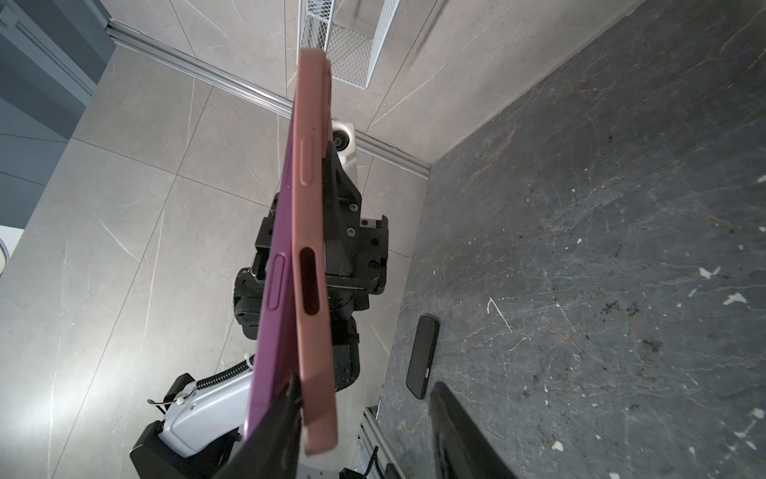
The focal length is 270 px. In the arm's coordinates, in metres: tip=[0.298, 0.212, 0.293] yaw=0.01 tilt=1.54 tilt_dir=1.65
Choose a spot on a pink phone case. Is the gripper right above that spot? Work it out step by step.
Pink phone case: at (312, 232)
Where the gripper would land: (363, 393)
Error right in the picture ≈ 0.037 m (measured in the arm's xy plane; from this camera angle, the point appears left of the landing spot)
Error up in the picture ≈ 0.024 m
Picture right, in the arm's axes = (cos(yaw), sin(yaw)) = (cos(0.01), sin(0.01)) = (1.000, 0.010)
Picture up, in the arm's axes = (-sin(yaw), cos(yaw)) = (-0.010, 1.000)
Move = error right * picture right + error up * picture up = 0.037 * (1.000, 0.010) + 0.024 * (-0.010, 1.000) = (0.037, 0.024) m
Target = tip + move = (0.298, 0.212) + (0.037, 0.024) = (0.335, 0.236) m
Distance to move = sqrt(0.037^2 + 0.024^2) = 0.044 m
Lined up (within 0.02 m)? 0.044 >= 0.02, so no
